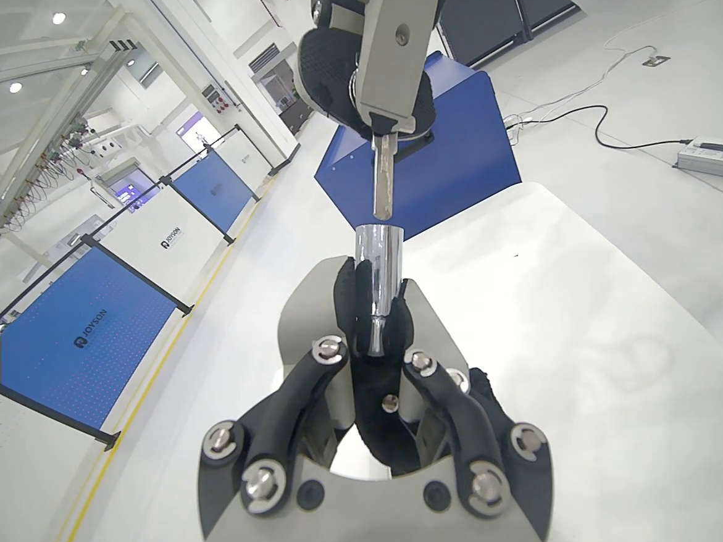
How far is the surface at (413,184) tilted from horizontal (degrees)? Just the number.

88

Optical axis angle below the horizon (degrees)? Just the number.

30

